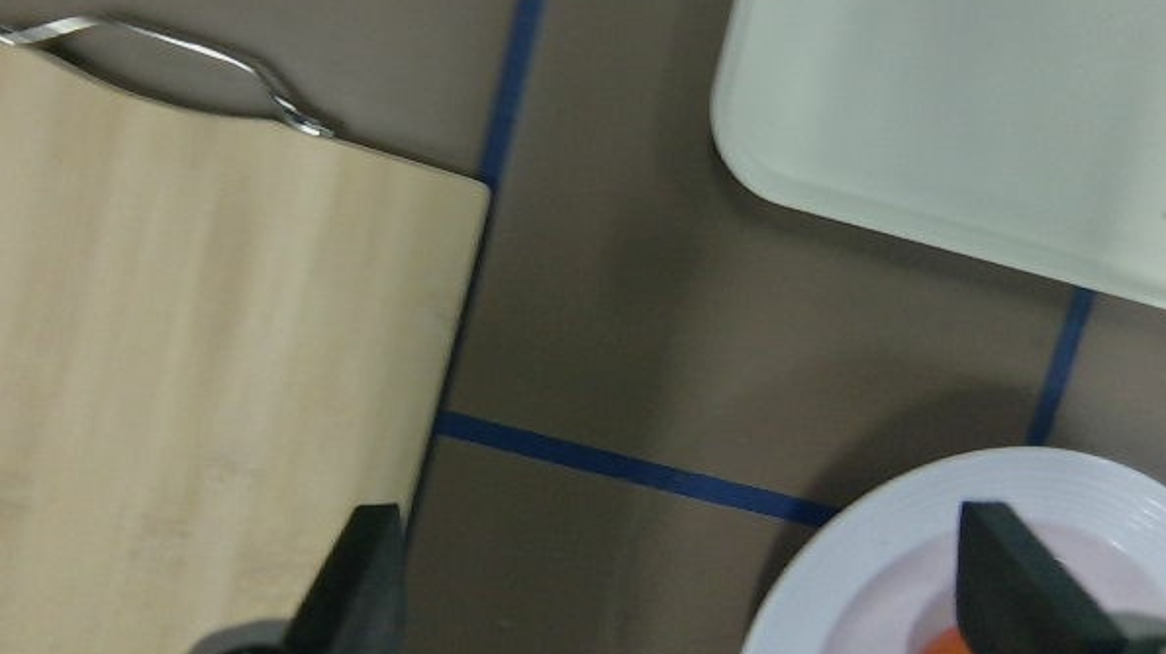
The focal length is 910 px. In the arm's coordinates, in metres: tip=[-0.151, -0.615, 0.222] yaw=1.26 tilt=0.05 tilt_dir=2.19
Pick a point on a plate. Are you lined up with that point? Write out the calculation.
Plate: at (863, 598)
Going straight down, the gripper lands at: (614, 301)
Offset right in the picture ≈ 0.101 m
Offset up in the picture ≈ -0.123 m
Picture right, in the arm's axes = (cos(yaw), sin(yaw)) = (cos(1.26), sin(1.26)) = (0.306, 0.952)
Picture up, in the arm's axes = (-sin(yaw), cos(yaw)) = (-0.952, 0.306)
Move = offset right × picture right + offset up × picture up = 0.101 × (0.306, 0.952) + (-0.123) × (-0.952, 0.306) = (0.148, 0.059) m
New position = tip + move = (-0.151, -0.615) + (0.148, 0.059) = (-0.003, -0.556) m
Length of the move = √(0.148² + 0.059²) = 0.159 m
Lined up (within 0.02 m)? 0.159 ≥ 0.02, so no
